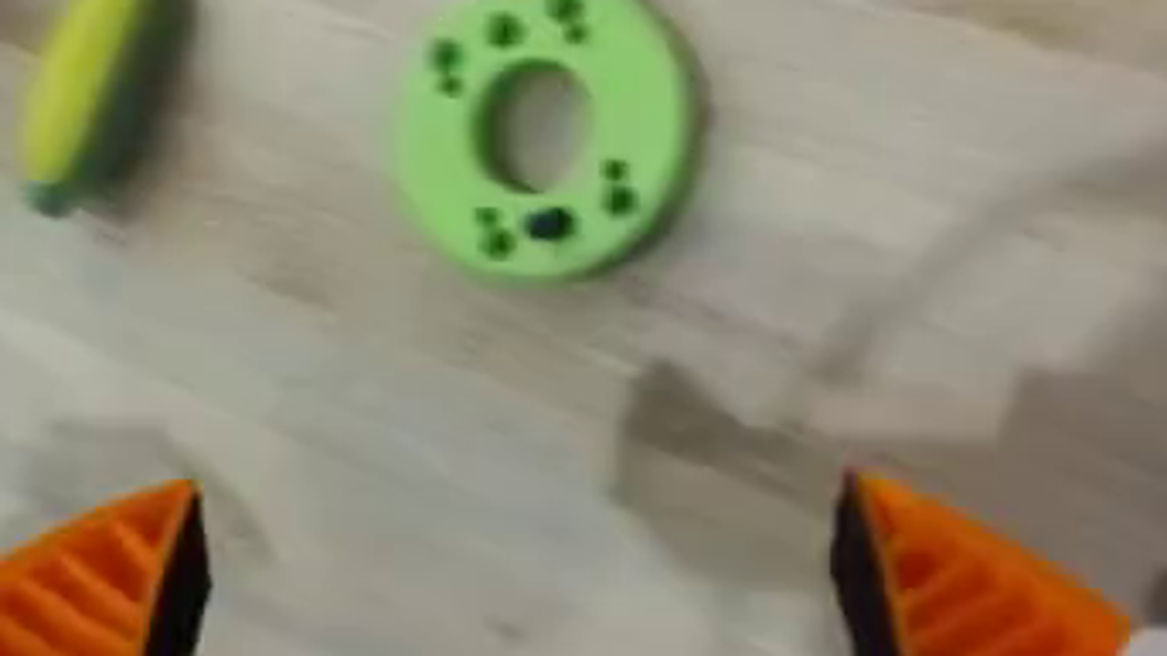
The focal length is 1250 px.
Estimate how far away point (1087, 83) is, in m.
0.316
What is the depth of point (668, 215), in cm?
36.1
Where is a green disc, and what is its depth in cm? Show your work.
Position in the image: (569, 22)
Opposite edges: (396, 127), (695, 127)
Span in pixels = 695 - 396 = 299 px
Actual span ≈ 8.9 cm
Distance = focal length × actual span / span in pixels = 1250 × 8.9 / 299 = 37.2 cm
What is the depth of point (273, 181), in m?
0.413
